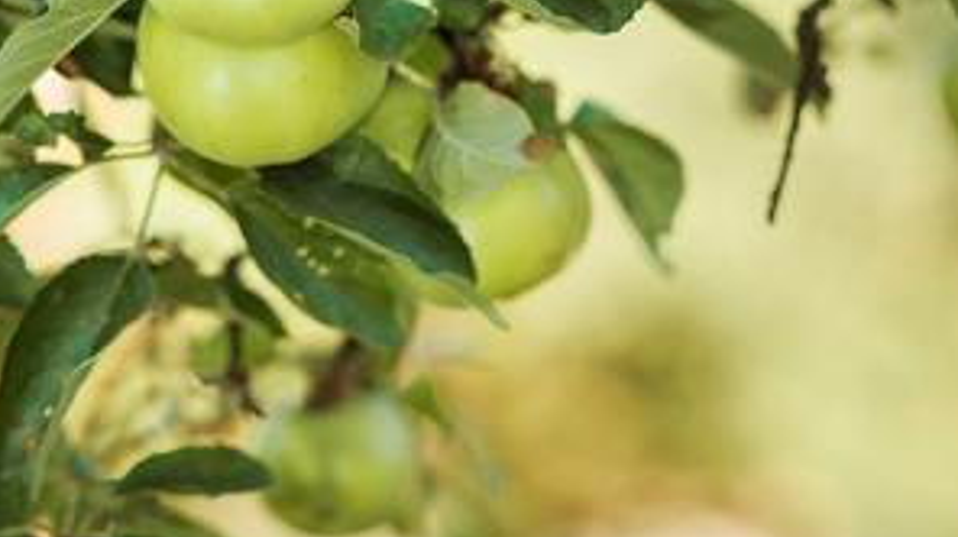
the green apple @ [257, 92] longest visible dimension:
6.7 centimetres
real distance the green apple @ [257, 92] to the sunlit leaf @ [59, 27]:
6.0 centimetres
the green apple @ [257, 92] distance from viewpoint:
59.5 centimetres
